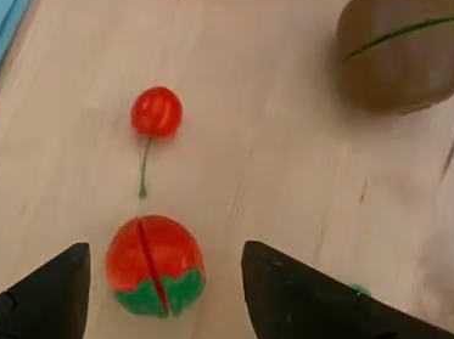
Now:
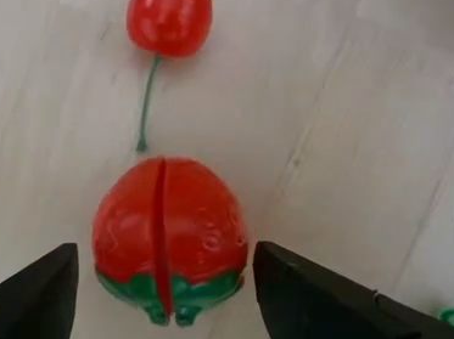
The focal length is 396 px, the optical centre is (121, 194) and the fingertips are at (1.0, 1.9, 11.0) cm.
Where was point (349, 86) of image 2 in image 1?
[266, 155]
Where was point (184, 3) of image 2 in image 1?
[166, 106]
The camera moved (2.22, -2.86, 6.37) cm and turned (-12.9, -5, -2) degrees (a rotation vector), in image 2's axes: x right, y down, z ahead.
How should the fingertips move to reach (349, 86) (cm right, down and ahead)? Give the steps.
In image 1: (266, 155)
Lens distortion: small
With the camera's turn undone = (266, 155) rotated by (12.9, 5, 2) degrees = (318, 64)
Disparity in x = 318 − 349 = -31 px
Pixels from centre = 318 − 121 = 197 px
Depth = (focal length × move right − pixels from centre × move ahead) ÷ disparity = (396 × 2.22 − 197 × 6.37) ÷ (-31) = (879.12 − 1254.89) ÷ (-31) = -375.77 ÷ (-31) = 12.1 cm
Right of the camera = (x − centre x) × depth ÷ focal length = (349 − 121) × 12.1 ÷ 396 = 7.0 cm
Down from the camera = (y − centre y) × depth ÷ focal length = (86 − 194) × 12.1 ÷ 396 = -3.3 cm
From the fingertips = (right, down, depth) − fingertips = (7.0, -3.3, 12.1) − (1.0, 1.9, 11.0) = (6.0, -5.2, 1.1) cm
Would the fingertips close on that exact spot? no
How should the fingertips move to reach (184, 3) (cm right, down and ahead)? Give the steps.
In image 1: (166, 106)
Lens distortion: small
With the camera's turn undone = (166, 106) rotated by (12.9, 5, 2) degrees = (212, 6)
Disparity in x = 212 − 184 = 28 px
Pixels from centre = 212 − 121 = 91 px
Depth = (focal length × move right − pixels from centre × move ahead) ÷ disparity = (396 × 2.22 − 91 × 6.37) ÷ 28 = (879.12 − 579.67) ÷ 28 = 299.45 ÷ 28 = 10.7 cm
Right of the camera = (x − centre x) × depth ÷ focal length = (184 − 121) × 10.7 ÷ 396 = 1.7 cm
Down from the camera = (y − centre y) × depth ÷ focal length = (3 − 194) × 10.7 ÷ 396 = -5.2 cm
From the fingertips = (right, down, depth) − fingertips = (1.7, -5.2, 10.7) − (1.0, 1.9, 11.0) = (0.7, -7.1, -0.3) cm
Would the fingertips close on that exact spot? no
